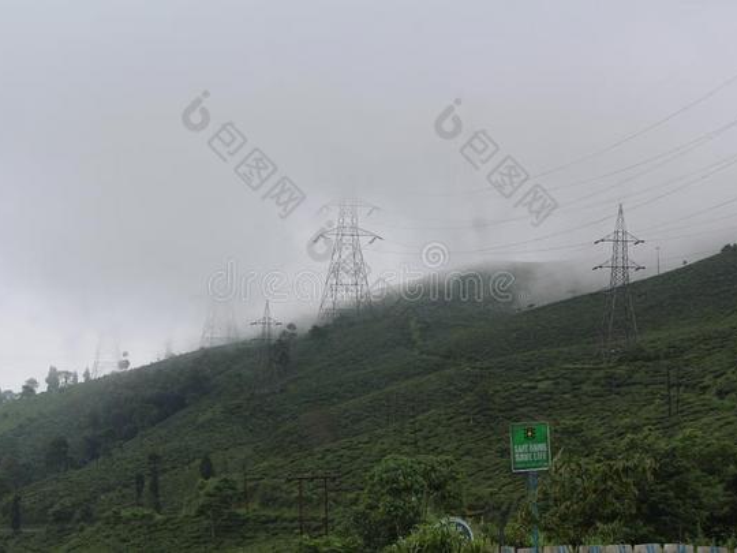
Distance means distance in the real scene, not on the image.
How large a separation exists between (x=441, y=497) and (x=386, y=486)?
3393 mm

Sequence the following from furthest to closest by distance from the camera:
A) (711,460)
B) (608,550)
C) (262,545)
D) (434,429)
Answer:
(434,429) → (262,545) → (711,460) → (608,550)

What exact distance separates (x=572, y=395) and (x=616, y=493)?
49.6 m

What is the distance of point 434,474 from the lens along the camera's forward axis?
44.6 metres

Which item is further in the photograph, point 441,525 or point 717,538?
point 717,538

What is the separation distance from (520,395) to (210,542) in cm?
2947

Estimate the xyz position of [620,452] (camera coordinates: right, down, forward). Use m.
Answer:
(10.19, 7.12, 36.05)

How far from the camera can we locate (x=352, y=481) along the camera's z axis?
7012cm

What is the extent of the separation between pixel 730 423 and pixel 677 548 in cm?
3671

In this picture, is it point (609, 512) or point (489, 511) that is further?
point (489, 511)

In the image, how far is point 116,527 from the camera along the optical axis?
77961mm

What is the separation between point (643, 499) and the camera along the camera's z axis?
28.3 meters

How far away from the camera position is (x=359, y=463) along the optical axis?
74934 mm

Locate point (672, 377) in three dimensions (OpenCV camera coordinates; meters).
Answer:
(24.38, 8.11, 71.55)

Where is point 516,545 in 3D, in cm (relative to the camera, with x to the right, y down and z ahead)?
(404, 733, 2427)

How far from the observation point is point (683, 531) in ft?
91.8

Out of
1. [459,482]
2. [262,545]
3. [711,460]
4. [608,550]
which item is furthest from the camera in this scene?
[262,545]

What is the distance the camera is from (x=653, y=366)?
76.6 m

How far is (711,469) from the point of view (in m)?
33.4

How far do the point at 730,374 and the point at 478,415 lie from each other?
21717 mm

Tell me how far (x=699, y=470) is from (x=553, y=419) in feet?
121

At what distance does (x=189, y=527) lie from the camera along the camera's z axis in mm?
71995

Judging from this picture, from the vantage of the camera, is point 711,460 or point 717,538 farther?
point 711,460
